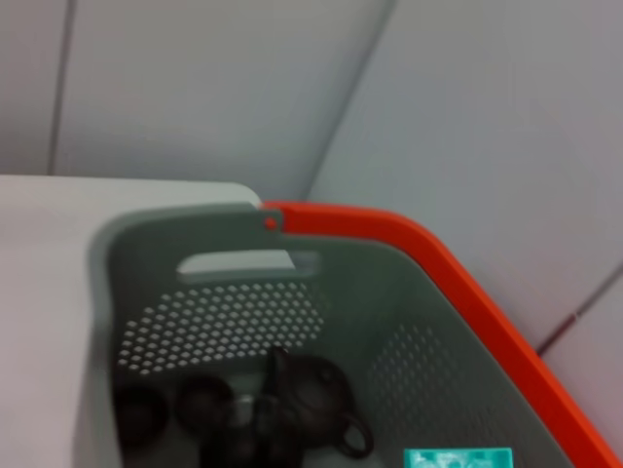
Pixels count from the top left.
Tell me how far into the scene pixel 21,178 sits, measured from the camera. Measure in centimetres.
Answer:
60.4 cm
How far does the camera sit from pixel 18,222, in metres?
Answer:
0.558 m
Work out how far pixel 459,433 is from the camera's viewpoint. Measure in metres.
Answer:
0.426 m
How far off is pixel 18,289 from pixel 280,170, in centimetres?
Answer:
37.7 cm
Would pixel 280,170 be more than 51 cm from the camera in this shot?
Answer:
yes
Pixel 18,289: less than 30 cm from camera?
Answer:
no
